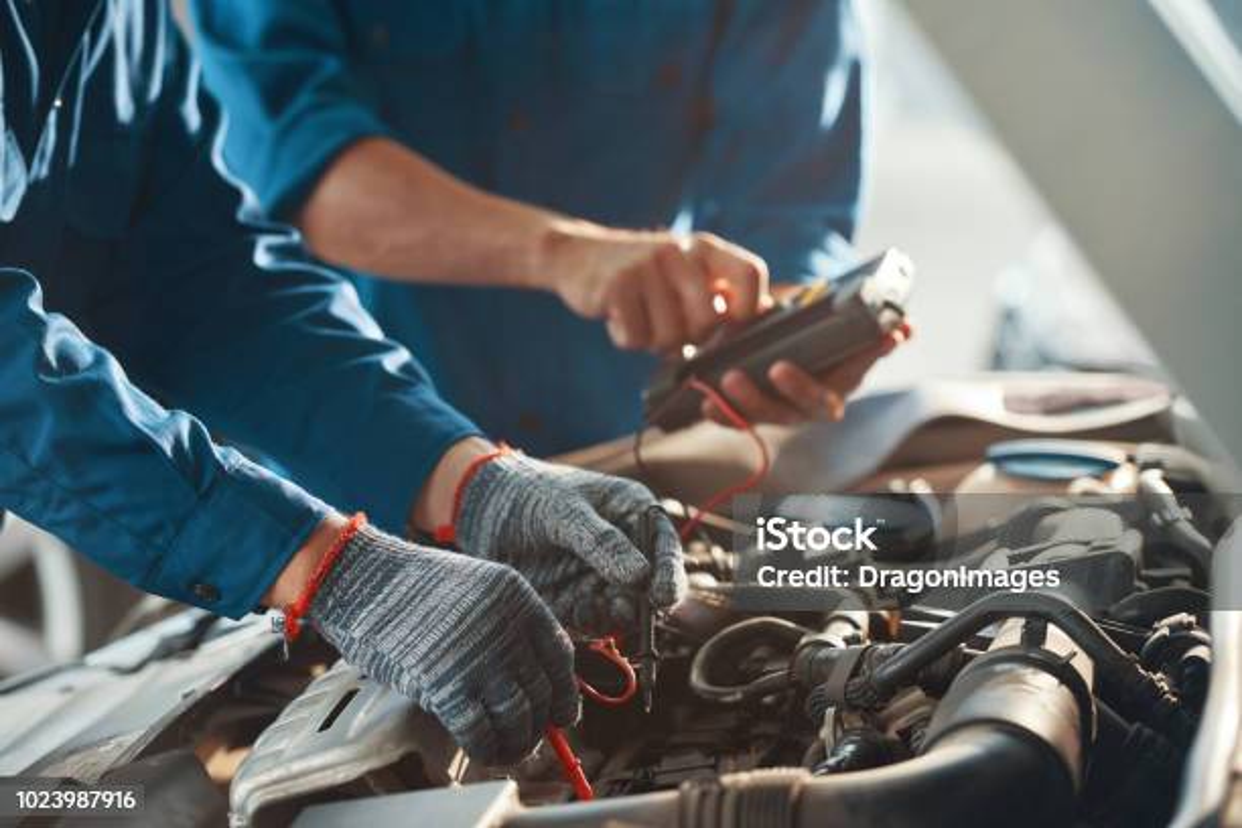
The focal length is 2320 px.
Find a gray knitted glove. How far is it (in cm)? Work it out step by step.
Location: (451, 640)
Opposite edges: (335, 565), (573, 721)
Span in pixels = sqrt((573 - 335)^2 + (721 - 565)^2) = 285 px
True span ≈ 17.4 cm
Distance from the camera = focal length * true span / span in pixels = 2320 * 17.4 / 285 = 141.6 cm
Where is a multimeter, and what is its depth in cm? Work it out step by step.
Location: (790, 335)
Opposite edges: (644, 408), (912, 277)
Span in pixels = sqrt((912 - 644)^2 + (408 - 277)^2) = 298 px
True span ≈ 22.5 cm
Distance from the camera = focal length * true span / span in pixels = 2320 * 22.5 / 298 = 175.2 cm
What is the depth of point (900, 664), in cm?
139.9
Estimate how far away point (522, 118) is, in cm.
216.9
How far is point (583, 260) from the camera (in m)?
1.892
